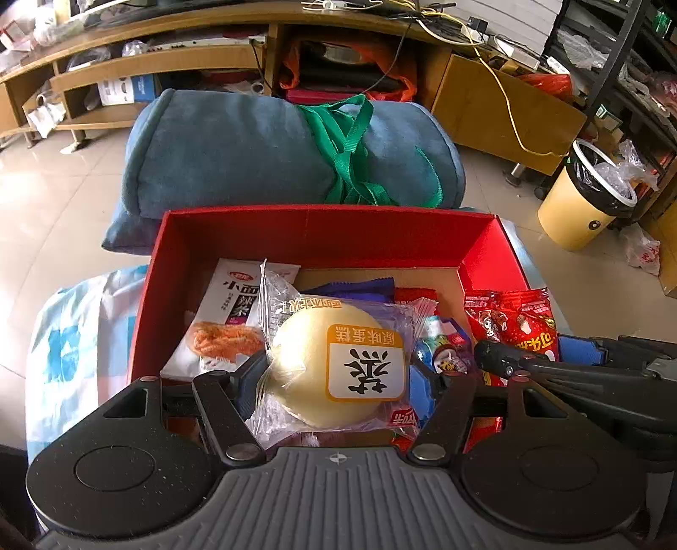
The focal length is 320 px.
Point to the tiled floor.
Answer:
(50,190)

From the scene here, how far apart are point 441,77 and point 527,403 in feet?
2.46

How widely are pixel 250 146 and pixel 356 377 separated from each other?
22.3 cm

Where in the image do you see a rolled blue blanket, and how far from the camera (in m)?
(237,156), 0.241 m

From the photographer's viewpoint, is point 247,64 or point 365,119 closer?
point 365,119

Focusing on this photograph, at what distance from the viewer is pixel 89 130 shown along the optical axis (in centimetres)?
74.2

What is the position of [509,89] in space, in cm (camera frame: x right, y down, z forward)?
(39.6, -45.6, 55.4)

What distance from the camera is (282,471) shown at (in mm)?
54

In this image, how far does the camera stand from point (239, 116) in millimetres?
268

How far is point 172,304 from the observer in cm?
20.9

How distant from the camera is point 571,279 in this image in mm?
727

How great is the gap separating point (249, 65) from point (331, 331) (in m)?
0.68

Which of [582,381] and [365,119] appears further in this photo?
[365,119]

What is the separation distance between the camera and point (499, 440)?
0.195ft

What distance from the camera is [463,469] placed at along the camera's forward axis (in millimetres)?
52

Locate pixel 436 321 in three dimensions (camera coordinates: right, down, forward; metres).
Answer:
(0.076, 0.028, 0.240)

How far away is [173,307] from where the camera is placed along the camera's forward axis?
0.21m

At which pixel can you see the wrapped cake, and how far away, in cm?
(334,363), 11.7 cm

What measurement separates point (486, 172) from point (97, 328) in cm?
104.5

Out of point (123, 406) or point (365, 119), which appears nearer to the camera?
point (123, 406)

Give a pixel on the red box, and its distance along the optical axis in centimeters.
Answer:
(321, 233), 25.0 centimeters
